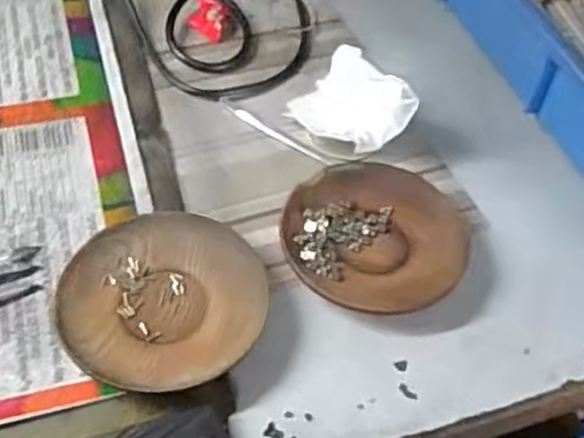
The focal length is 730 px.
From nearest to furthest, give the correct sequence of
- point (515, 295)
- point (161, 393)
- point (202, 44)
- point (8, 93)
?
point (161, 393)
point (515, 295)
point (8, 93)
point (202, 44)

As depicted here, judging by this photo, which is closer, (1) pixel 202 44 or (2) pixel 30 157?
(2) pixel 30 157

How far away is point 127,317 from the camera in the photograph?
1.346 ft

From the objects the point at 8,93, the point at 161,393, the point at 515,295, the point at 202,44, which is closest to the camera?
the point at 161,393

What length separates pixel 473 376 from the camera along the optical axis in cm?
41.7

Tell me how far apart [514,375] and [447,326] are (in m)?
0.05

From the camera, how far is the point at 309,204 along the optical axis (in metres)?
0.47

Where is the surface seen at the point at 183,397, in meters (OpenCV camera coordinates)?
(-0.057, 0.093, 0.384)

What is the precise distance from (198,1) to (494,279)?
12.99 inches

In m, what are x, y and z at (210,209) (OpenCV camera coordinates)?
(-0.053, -0.006, 0.477)

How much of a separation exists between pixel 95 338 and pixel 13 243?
93 mm

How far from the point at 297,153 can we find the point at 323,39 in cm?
13.5

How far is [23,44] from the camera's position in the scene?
0.56 meters

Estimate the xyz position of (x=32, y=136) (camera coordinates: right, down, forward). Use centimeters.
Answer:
(-17.8, -5.6, 50.4)

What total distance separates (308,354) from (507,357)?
0.12 m

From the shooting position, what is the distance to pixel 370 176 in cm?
48.7

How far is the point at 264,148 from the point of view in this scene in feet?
1.70

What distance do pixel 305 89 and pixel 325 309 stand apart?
195mm

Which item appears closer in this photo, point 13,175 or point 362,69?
point 13,175

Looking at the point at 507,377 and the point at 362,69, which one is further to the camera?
the point at 362,69

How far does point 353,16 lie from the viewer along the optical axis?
25.21 inches

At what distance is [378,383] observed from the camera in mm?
408

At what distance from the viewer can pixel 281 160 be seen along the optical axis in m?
0.51
